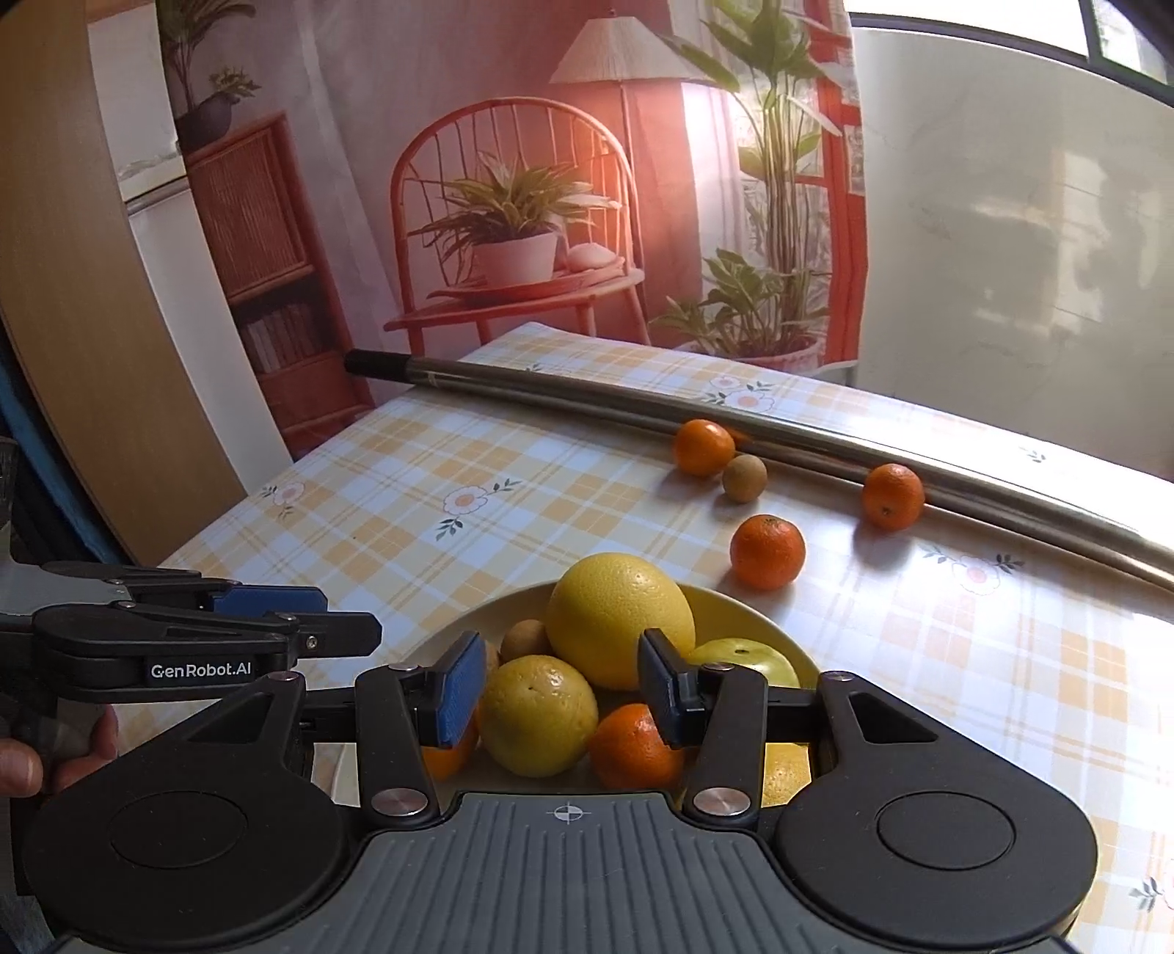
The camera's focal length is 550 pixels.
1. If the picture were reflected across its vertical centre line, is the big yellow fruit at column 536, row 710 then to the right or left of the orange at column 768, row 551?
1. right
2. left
1
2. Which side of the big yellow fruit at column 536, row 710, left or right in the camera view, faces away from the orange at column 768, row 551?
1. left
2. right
1
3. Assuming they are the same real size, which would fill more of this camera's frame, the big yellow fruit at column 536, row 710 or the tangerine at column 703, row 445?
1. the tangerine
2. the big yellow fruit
2
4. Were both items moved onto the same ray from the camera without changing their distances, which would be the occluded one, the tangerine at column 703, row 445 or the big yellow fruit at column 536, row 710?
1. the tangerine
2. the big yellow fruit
1
